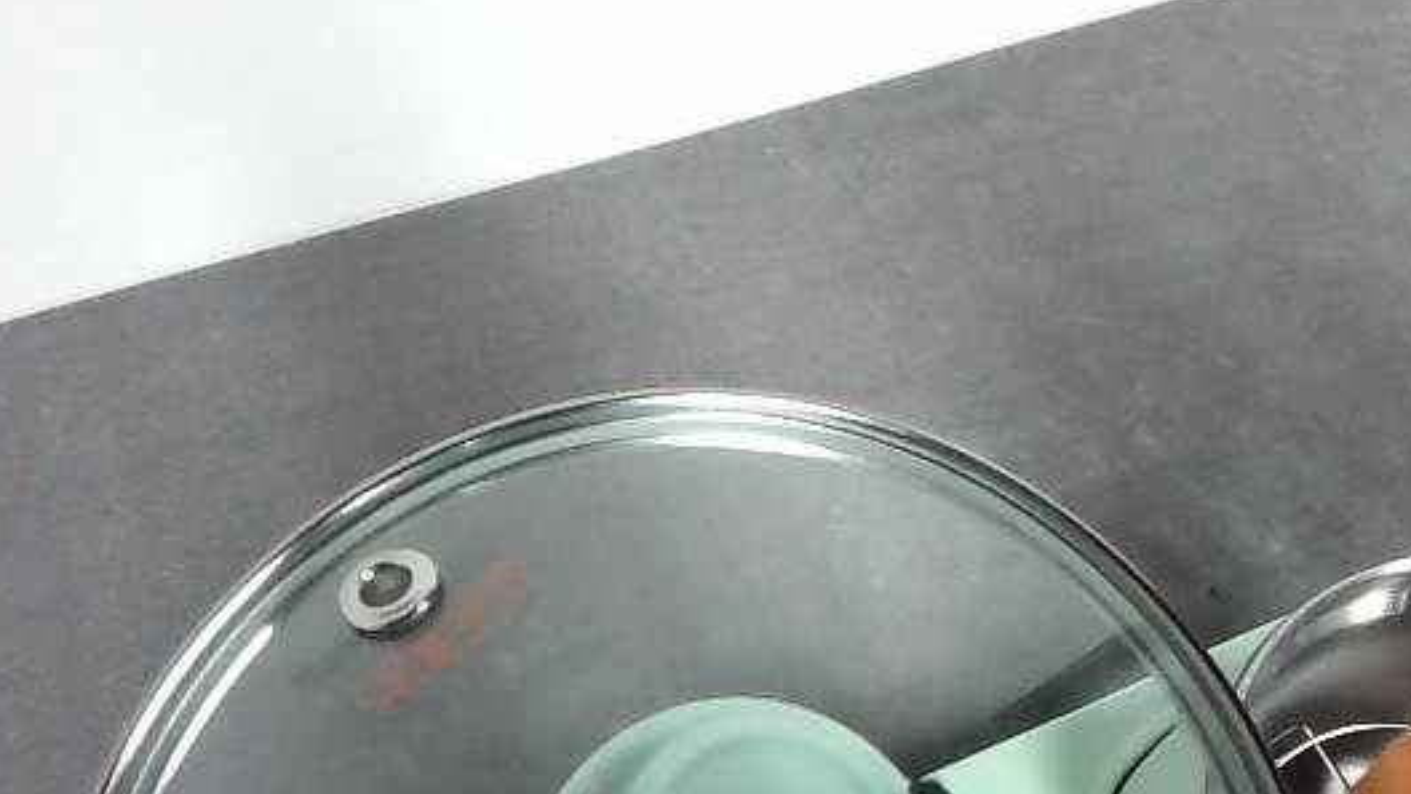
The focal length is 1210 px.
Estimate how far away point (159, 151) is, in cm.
43.5
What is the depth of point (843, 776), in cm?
11.1
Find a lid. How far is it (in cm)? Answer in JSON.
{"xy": [720, 640], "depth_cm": 18.1}
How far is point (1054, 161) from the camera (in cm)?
55.0
